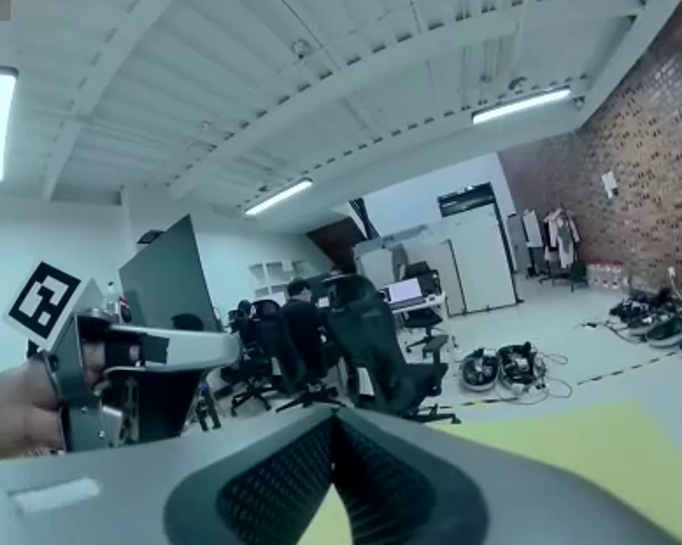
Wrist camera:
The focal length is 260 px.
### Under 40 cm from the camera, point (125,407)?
yes

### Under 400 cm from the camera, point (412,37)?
yes

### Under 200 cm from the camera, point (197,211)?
no

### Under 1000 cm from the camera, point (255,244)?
yes

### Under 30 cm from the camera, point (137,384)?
yes

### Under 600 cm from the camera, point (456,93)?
yes

